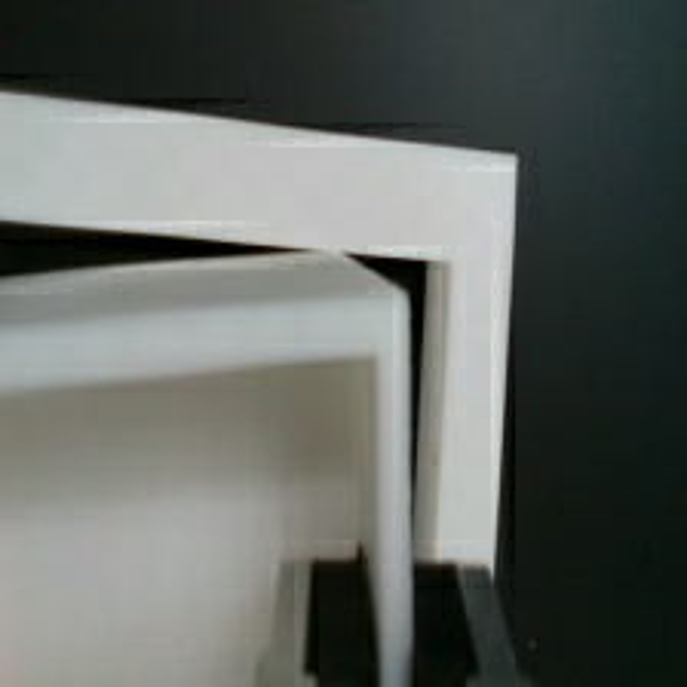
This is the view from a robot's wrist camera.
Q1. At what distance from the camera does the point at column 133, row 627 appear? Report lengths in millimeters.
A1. Roughly 98 millimeters.

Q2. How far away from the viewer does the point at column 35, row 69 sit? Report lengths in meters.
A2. Maybe 0.163 meters.

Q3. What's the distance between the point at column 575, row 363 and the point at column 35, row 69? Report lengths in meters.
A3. About 0.205 meters, straight-line.

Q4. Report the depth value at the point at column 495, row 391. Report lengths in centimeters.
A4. The camera is 15.7 centimeters from the point at column 495, row 391.

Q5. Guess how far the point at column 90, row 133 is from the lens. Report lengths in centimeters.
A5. About 13.8 centimeters from the camera.

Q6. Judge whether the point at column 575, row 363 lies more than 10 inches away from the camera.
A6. no

